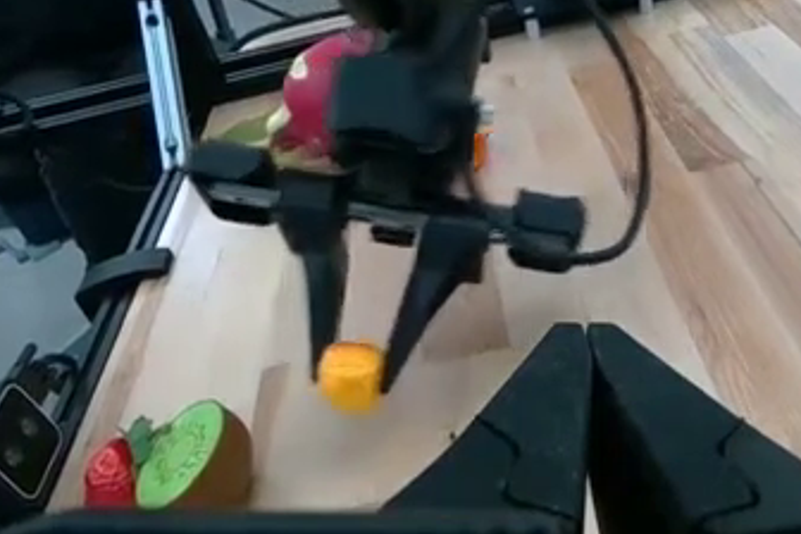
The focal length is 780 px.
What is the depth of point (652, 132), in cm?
54.5
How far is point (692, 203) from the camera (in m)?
0.47
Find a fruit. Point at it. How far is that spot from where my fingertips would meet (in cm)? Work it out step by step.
Where the fingertips would meet: at (589, 355), depth ≈ 10.9 cm
Fruit: at (196, 468), depth ≈ 32.3 cm
Forward = object depth − fingertip depth = 32.3 − 10.9 = 21.4 cm
Right of the fingertips ≈ -14.4 cm
Down from the fingertips ≈ 8.4 cm
Straight-line distance = √(forward² + right² + down²) = √(21.4² + (-14.4)² + 8.4²) = 27.1 cm
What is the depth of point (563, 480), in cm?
6.3
